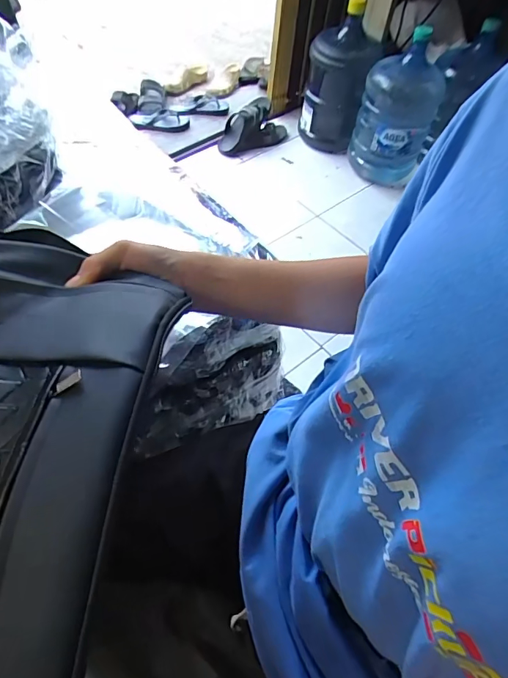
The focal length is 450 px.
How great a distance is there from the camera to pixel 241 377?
0.698 meters

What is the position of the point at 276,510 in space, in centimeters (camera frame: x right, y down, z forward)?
(2.2, 16.4, 43.4)

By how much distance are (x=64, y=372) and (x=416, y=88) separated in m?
1.615

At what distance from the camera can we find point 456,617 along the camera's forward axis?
0.201 metres

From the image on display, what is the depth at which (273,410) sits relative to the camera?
505 mm

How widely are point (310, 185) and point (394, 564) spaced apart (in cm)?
160.4

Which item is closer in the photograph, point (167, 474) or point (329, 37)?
point (167, 474)

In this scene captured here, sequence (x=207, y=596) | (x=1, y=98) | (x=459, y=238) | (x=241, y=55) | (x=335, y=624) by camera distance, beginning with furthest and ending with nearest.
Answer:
(x=241, y=55) > (x=1, y=98) > (x=207, y=596) > (x=335, y=624) > (x=459, y=238)

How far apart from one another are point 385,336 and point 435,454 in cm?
6.4

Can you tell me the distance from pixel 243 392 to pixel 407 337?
51.7 centimetres

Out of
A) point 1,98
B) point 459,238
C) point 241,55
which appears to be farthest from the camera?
point 241,55

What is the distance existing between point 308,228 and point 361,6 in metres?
0.734

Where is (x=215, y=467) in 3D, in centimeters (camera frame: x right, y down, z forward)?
(-4.4, 14.7, 51.7)

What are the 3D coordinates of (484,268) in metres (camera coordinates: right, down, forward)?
(0.100, -0.030, 0.198)

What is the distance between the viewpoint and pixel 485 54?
151.8cm

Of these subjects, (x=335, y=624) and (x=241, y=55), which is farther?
(x=241, y=55)

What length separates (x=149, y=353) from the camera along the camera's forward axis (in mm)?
296

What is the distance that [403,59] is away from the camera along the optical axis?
144.3 cm

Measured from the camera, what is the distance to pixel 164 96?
2032mm

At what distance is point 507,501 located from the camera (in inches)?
7.00

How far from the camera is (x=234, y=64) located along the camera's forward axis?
212.5cm

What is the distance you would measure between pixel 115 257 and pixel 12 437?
175mm
